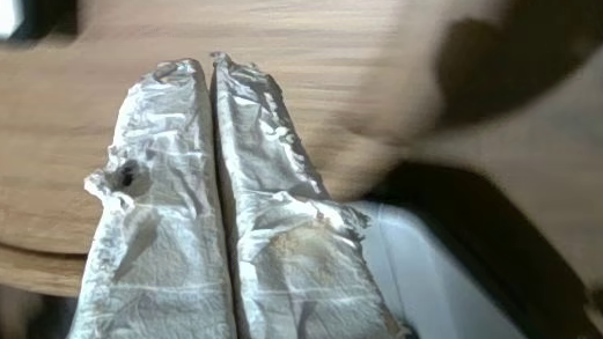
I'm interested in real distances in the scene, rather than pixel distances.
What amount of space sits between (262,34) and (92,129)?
0.283 feet

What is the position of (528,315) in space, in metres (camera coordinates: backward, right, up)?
(-0.679, 0.181, -0.120)

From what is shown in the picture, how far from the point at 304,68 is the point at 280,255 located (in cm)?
17.5

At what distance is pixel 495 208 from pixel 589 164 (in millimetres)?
105

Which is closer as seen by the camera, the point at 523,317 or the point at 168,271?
the point at 168,271

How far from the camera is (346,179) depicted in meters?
0.264

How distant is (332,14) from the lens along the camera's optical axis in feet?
0.826

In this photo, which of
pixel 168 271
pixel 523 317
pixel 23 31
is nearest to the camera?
pixel 168 271

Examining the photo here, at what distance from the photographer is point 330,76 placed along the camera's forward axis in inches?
10.12

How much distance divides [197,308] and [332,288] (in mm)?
16

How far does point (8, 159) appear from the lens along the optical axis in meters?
0.319

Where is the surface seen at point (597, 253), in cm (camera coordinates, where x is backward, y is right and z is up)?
(-87.6, 30.4, -8.7)

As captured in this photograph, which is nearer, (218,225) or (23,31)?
(218,225)

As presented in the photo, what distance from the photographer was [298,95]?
0.263 meters

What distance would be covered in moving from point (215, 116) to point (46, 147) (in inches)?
8.81

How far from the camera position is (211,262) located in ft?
0.288

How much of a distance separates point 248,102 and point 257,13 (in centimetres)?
15.9

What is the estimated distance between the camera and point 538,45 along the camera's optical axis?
84.2 centimetres

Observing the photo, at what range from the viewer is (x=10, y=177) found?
0.323 metres

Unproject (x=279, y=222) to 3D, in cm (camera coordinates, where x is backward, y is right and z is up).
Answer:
(-9.4, -0.3, -0.6)

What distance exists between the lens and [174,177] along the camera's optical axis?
96 mm

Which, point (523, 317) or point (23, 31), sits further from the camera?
point (523, 317)

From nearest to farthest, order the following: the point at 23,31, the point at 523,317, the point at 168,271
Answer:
the point at 168,271
the point at 23,31
the point at 523,317
